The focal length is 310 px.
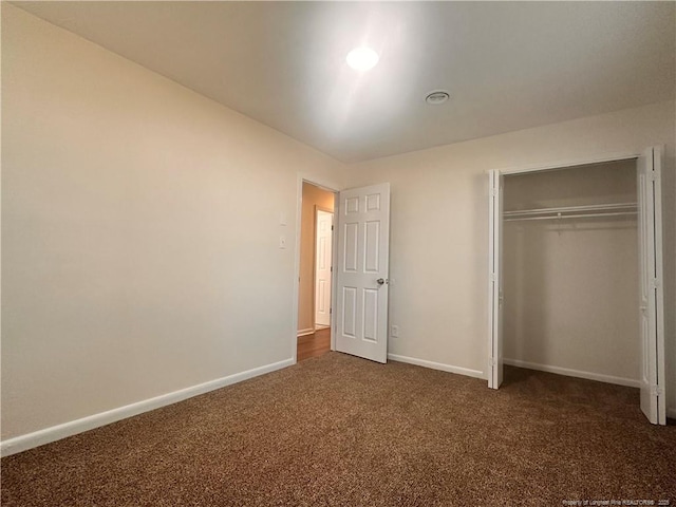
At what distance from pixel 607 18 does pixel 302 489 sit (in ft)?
9.61

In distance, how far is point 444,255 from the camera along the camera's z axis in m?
3.47

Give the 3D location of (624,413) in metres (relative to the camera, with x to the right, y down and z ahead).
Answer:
(2.22, 1.24, 2.39)

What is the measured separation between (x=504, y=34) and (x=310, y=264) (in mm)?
3919

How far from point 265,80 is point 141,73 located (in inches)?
34.8

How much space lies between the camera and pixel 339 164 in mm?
4199

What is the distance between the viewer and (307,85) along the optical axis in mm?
2357

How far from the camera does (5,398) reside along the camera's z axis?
1.71 meters

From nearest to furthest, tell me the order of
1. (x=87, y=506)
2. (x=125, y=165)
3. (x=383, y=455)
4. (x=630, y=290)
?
1. (x=87, y=506)
2. (x=383, y=455)
3. (x=125, y=165)
4. (x=630, y=290)

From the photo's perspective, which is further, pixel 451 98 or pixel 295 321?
pixel 295 321

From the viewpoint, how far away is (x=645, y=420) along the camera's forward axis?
227cm

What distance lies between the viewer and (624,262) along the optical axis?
3.07 meters

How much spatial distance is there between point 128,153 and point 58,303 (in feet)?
3.54

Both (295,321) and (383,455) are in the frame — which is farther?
(295,321)

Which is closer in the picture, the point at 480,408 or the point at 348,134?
the point at 480,408

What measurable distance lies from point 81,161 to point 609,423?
13.3 feet

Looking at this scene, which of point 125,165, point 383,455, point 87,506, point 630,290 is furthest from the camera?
point 630,290

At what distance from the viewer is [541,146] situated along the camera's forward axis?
2988 millimetres

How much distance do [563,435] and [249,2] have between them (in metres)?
3.24

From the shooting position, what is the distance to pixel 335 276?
13.7 feet

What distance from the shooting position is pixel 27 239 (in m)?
1.78

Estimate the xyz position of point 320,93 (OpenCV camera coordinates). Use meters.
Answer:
(-0.14, -1.28, 2.47)

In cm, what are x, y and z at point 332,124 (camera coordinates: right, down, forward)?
(-6, -127, 303)
